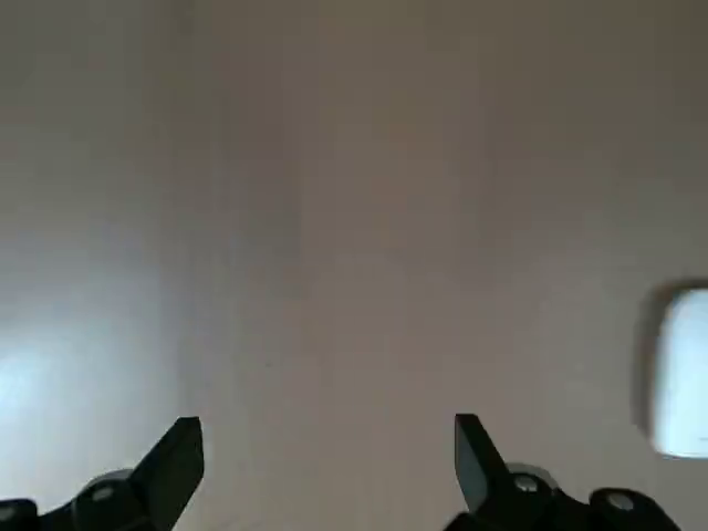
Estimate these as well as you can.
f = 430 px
Is the white mouse at (680, 371) left or right of the gripper, and by how much? Give it in centimetres.
Answer:
20.2 cm right.
Camera distance of the white mouse at (680, 371)? Give it in centimetres.
Answer:
25.4 cm.
